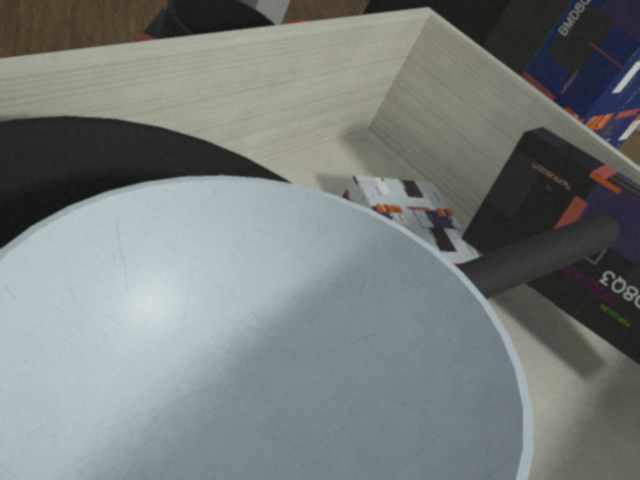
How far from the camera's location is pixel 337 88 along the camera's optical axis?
510 mm

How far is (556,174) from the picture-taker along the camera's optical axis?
44.3 cm

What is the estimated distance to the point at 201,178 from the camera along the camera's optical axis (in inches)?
10.38

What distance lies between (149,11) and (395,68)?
172.3cm

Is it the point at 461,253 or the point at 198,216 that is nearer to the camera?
the point at 198,216

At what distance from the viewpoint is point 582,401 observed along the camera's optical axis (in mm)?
463

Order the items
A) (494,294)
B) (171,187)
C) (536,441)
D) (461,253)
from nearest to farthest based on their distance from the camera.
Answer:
(171,187) < (494,294) < (536,441) < (461,253)

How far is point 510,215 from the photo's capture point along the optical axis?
0.467m

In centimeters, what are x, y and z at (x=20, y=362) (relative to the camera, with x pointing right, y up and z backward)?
(-9.9, -4.1, -22.5)

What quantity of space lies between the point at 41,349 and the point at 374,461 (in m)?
0.125

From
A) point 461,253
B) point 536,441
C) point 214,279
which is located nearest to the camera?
point 214,279

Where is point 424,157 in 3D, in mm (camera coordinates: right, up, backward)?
(89, 70, -581)

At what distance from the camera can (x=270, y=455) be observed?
250 mm

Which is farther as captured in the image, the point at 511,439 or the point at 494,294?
the point at 494,294

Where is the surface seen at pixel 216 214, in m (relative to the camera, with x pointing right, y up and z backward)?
(-0.041, 0.010, -0.273)

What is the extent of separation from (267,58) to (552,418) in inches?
11.44

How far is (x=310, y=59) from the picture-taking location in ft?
1.480

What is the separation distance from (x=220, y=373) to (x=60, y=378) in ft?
0.203

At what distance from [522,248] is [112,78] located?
0.226 meters

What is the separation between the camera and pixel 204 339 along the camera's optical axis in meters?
0.278

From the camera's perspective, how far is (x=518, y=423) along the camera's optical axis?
0.203m
